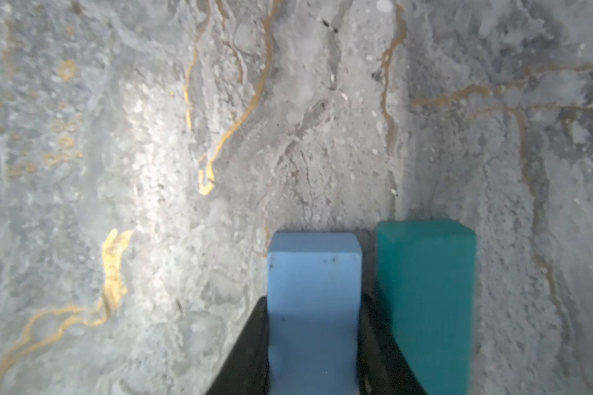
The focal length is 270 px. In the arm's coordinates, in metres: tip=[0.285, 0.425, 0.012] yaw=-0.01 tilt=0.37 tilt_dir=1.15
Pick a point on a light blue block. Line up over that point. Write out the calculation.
Light blue block: at (316, 263)
Where the gripper would land: (317, 312)
Gap right in the picture ≈ -0.002 m
Gap up in the picture ≈ 0.025 m
Picture right, in the arm's axes = (cos(yaw), sin(yaw)) = (cos(-0.01), sin(-0.01)) = (1.000, -0.010)
Picture up, in the arm's axes = (-sin(yaw), cos(yaw)) = (0.010, 1.000)
Move = gap right * picture right + gap up * picture up = -0.002 * (1.000, -0.010) + 0.025 * (0.010, 1.000) = (-0.002, 0.025) m
Goal = tip + move = (0.285, 0.425) + (-0.002, 0.025) = (0.283, 0.450) m
Length of the move = sqrt((-0.002)^2 + 0.025^2) = 0.025 m
Lined up before moving (within 0.02 m)? 0.025 >= 0.02, so no
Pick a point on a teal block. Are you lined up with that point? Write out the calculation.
Teal block: at (426, 261)
Where the gripper would land: (317, 312)
Gap right in the picture ≈ 0.031 m
Gap up in the picture ≈ 0.022 m
Picture right, in the arm's axes = (cos(yaw), sin(yaw)) = (cos(-0.01), sin(-0.01)) = (1.000, -0.010)
Picture up, in the arm's axes = (-sin(yaw), cos(yaw)) = (0.010, 1.000)
Move = gap right * picture right + gap up * picture up = 0.031 * (1.000, -0.010) + 0.022 * (0.010, 1.000) = (0.031, 0.022) m
Goal = tip + move = (0.285, 0.425) + (0.031, 0.022) = (0.316, 0.447) m
Length of the move = sqrt(0.031^2 + 0.022^2) = 0.038 m
Lined up (within 0.02 m)? 0.038 >= 0.02, so no
